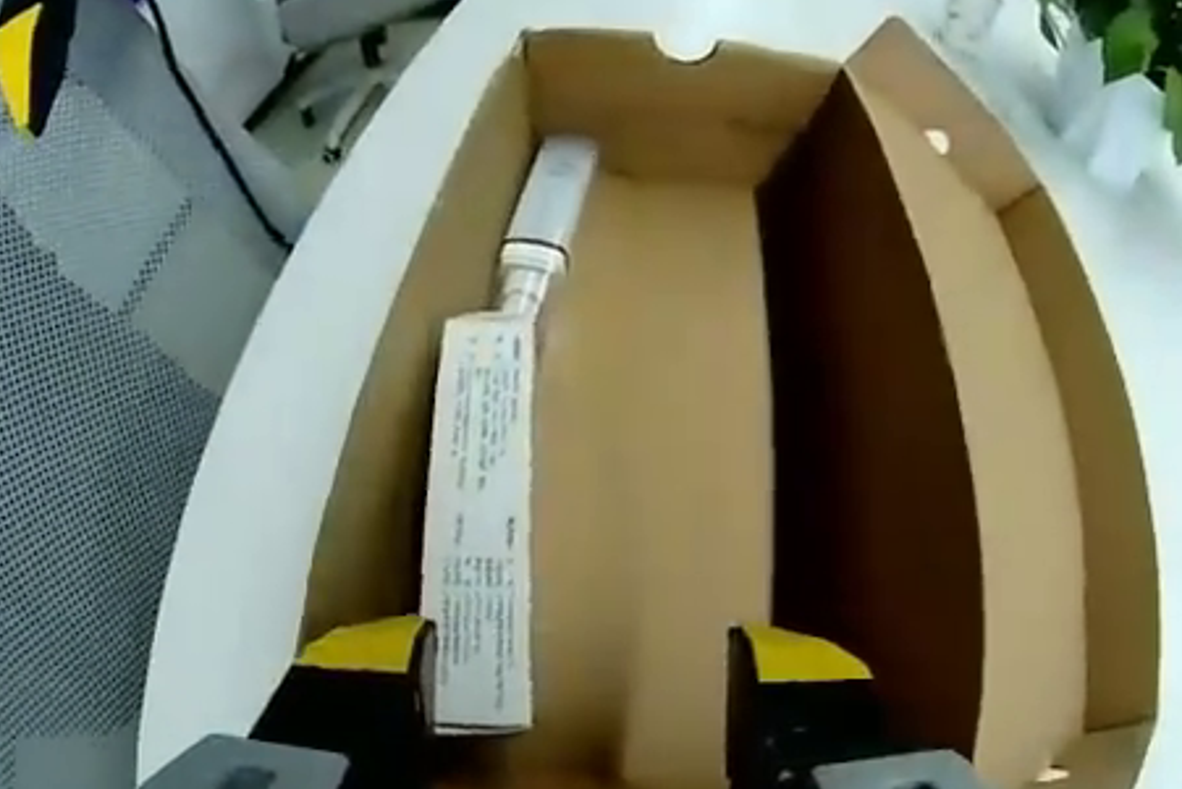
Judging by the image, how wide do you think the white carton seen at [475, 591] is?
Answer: 2.4 cm wide.
